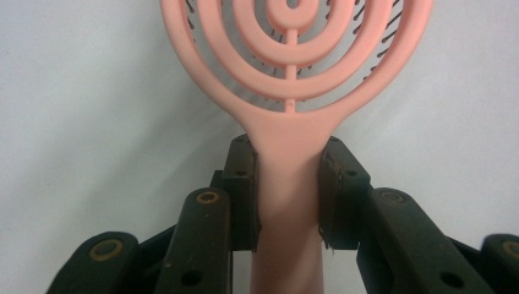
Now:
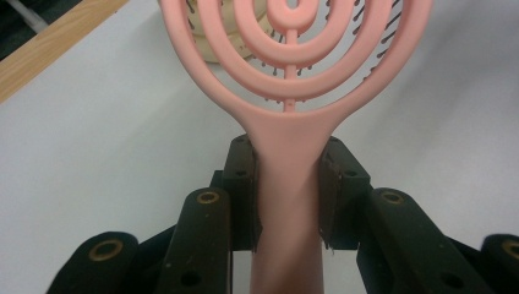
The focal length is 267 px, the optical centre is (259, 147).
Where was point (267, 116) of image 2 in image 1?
moved
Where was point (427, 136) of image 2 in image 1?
out of view
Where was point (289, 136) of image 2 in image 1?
moved
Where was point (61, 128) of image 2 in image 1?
out of view
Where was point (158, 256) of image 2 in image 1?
on the gripper
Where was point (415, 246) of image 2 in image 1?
on the gripper
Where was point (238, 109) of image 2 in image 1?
moved
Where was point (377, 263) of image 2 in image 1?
on the gripper
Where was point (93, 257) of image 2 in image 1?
on the gripper
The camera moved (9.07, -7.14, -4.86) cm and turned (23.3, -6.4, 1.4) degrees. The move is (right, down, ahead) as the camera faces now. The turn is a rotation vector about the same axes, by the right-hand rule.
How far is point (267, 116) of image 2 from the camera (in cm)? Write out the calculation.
In image 1: it moved, so can't triangulate
Estimated depth: about 8.0 cm
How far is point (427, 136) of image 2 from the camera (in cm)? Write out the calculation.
In image 1: out of view, so can't triangulate
Estimated depth: about 19.9 cm
